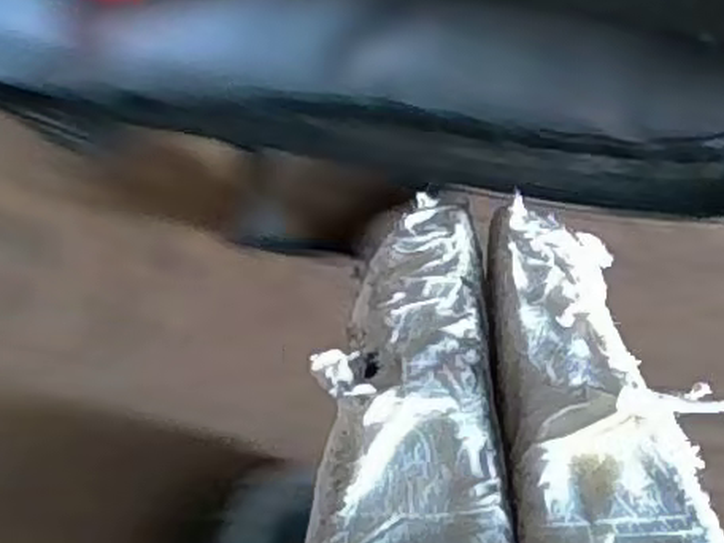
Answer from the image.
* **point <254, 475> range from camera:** 524 mm
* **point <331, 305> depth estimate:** 444 mm
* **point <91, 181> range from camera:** 433 mm
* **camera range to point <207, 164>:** 414 mm
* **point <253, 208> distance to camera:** 422 mm
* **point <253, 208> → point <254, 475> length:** 166 mm
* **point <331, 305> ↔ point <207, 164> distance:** 82 mm
